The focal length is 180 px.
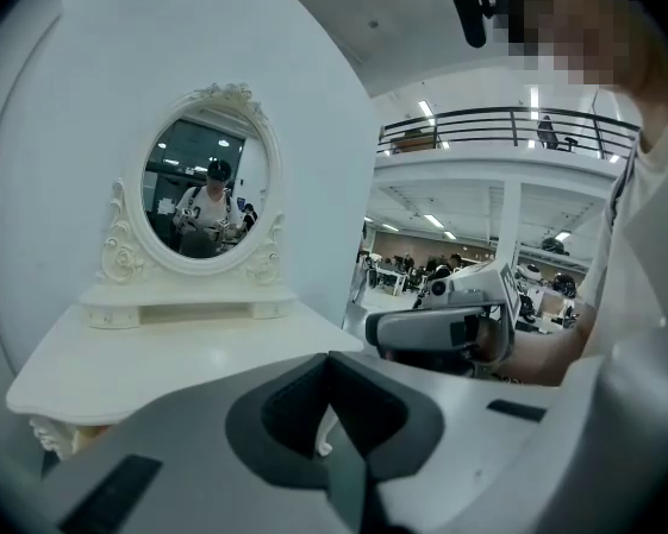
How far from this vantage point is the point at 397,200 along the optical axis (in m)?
3.86

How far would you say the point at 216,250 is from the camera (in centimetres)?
60.4

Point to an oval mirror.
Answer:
(204, 192)

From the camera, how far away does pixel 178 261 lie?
0.48 metres

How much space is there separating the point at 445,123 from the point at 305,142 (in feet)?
10.24

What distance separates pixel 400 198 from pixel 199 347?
4.37 metres

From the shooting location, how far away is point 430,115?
241.4 cm

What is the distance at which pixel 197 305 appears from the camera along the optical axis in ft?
1.80

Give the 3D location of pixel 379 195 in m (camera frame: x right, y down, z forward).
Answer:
(1.032, -1.614, 3.872)

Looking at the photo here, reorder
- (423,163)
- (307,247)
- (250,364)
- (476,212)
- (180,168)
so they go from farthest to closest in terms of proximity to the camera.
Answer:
(476,212) > (423,163) > (307,247) > (180,168) > (250,364)

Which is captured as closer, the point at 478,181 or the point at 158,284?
the point at 158,284

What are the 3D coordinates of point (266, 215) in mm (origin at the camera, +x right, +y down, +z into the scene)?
(-275, -209, 688)

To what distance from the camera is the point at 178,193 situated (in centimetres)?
46.7

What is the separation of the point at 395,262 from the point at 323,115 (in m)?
4.98

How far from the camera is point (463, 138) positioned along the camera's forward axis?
2145 mm

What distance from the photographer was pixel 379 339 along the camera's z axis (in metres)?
0.12

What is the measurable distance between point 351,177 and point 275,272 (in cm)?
69.8

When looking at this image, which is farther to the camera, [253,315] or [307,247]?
[307,247]
